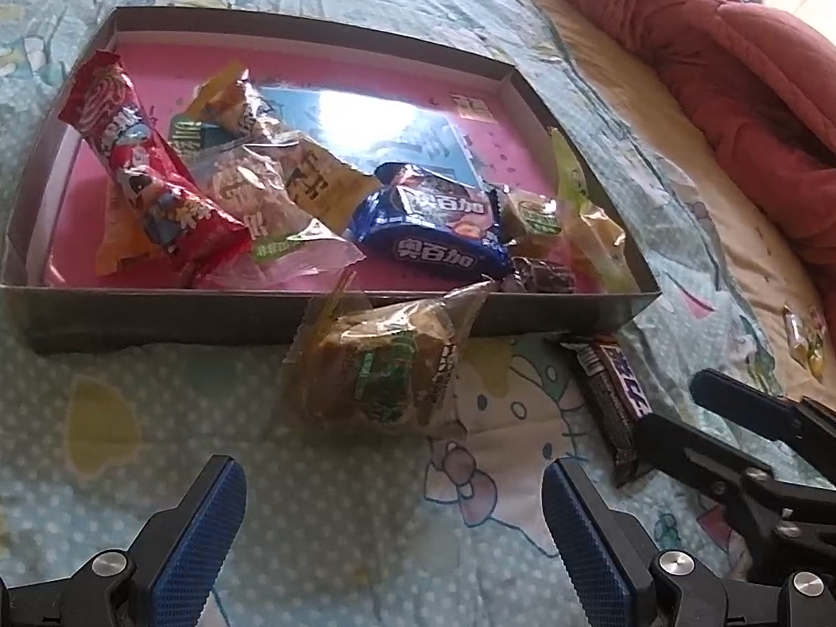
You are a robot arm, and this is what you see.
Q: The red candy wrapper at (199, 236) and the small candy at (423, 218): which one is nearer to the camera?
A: The red candy wrapper is nearer.
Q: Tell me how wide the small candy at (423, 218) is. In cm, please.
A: Something like 6.4 centimeters.
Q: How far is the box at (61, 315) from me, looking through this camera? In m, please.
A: Approximately 0.133 meters.
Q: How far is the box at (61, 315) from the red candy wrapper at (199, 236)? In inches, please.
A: Around 2.1 inches.
